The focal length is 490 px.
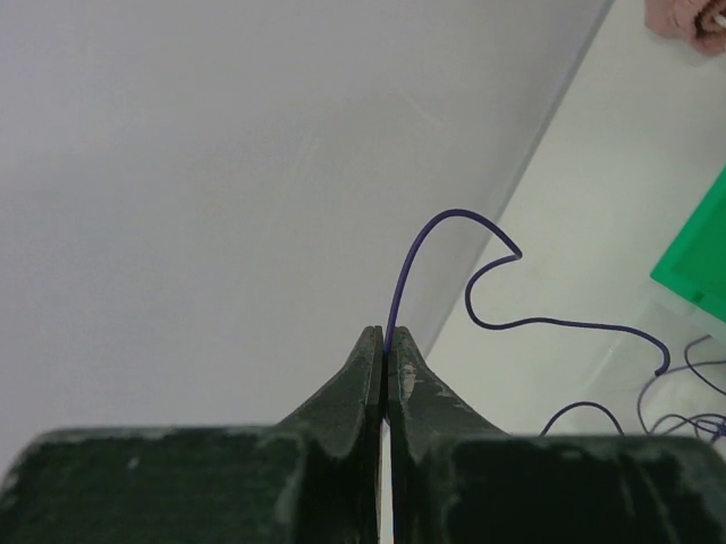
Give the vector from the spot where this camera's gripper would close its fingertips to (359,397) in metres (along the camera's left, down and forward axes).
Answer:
(0.009, 0.004, -0.058)

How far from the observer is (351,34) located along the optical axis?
0.463 metres

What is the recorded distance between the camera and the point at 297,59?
1.495 feet

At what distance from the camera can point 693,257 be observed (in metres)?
0.292

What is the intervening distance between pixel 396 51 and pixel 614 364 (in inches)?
13.93

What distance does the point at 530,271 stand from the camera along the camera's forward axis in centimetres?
50.0

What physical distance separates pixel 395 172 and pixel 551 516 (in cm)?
51.4

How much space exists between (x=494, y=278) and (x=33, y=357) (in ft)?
1.538

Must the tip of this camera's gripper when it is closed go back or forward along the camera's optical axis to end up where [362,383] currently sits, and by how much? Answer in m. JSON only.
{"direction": "back", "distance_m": 0.051}

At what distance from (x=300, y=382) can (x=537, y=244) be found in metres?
0.313

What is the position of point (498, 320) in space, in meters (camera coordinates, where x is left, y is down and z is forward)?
(-0.147, 0.052, 0.519)

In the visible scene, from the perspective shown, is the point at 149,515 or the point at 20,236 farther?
the point at 20,236

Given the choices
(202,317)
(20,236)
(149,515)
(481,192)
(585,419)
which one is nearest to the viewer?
(149,515)

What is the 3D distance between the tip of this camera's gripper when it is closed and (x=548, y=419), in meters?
0.344

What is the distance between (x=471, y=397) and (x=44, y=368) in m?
0.425

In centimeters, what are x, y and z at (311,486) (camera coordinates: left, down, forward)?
(0.4, 1.6, 3.7)

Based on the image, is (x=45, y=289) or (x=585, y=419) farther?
(x=45, y=289)

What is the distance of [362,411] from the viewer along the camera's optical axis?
3.32 inches

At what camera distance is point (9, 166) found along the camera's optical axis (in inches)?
16.43

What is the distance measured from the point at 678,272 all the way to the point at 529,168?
281 millimetres

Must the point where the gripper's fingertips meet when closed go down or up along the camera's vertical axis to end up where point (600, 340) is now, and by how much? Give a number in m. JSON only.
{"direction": "down", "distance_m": 0.040}

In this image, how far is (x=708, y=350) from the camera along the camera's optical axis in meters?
0.330

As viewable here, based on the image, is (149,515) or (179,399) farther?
(179,399)

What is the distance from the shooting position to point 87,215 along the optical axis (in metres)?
0.450

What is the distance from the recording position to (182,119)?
444 millimetres

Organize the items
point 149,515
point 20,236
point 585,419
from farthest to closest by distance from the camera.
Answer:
point 20,236 > point 585,419 > point 149,515

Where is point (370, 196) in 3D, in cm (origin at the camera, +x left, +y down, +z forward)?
(-0.9, -8.1, 52.9)
